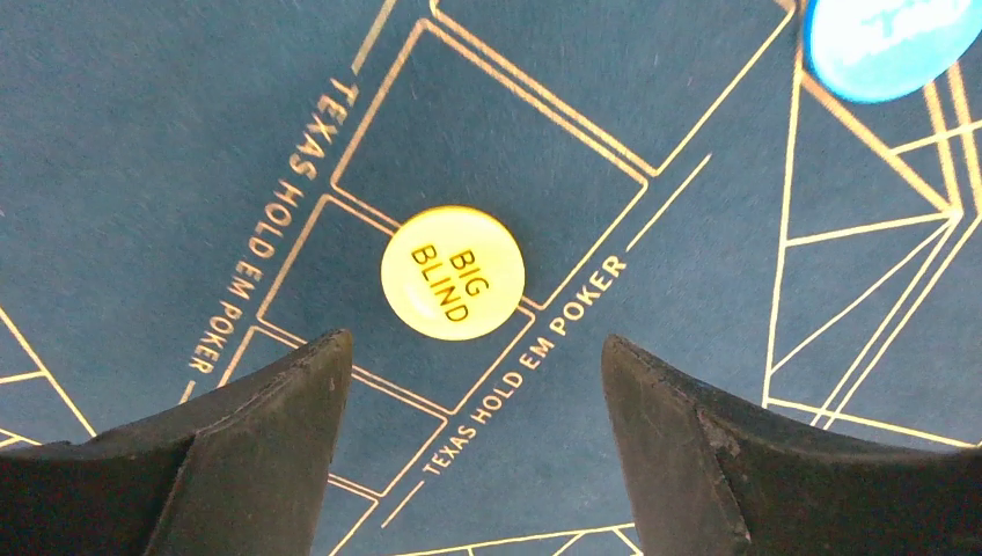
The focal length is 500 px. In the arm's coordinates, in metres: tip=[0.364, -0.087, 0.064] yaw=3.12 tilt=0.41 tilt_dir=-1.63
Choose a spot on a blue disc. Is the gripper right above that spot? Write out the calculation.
Blue disc: at (881, 43)
Where the gripper would land: (473, 289)
Error right in the image ≈ 0.118 m
Error up in the image ≈ 0.081 m
Image right, in the arm's axes = (cos(yaw), sin(yaw)) = (cos(3.12), sin(3.12)) = (-1.000, 0.022)
Image up, in the arm's axes = (-sin(yaw), cos(yaw)) = (-0.022, -1.000)
Move = error right * image right + error up * image up = 0.118 * (-1.000, 0.022) + 0.081 * (-0.022, -1.000) = (-0.120, -0.078) m
Target = tip + move = (0.364, -0.087) + (-0.120, -0.078) = (0.244, -0.165) m
Distance to move = sqrt((-0.120)^2 + (-0.078)^2) = 0.143 m
Lined up (within 0.02 m)? 0.143 >= 0.02, so no
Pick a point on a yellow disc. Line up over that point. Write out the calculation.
Yellow disc: at (452, 260)
Where the gripper would land: (473, 289)
Error right in the image ≈ -0.007 m
Error up in the image ≈ 0.011 m
Image right, in the arm's axes = (cos(yaw), sin(yaw)) = (cos(3.12), sin(3.12)) = (-1.000, 0.022)
Image up, in the arm's axes = (-sin(yaw), cos(yaw)) = (-0.022, -1.000)
Move = error right * image right + error up * image up = -0.007 * (-1.000, 0.022) + 0.011 * (-0.022, -1.000) = (0.007, -0.011) m
Target = tip + move = (0.364, -0.087) + (0.007, -0.011) = (0.371, -0.098) m
Distance to move = sqrt(0.007^2 + (-0.011)^2) = 0.013 m
Lined up already (within 0.02 m)? 0.013 < 0.02, so yes
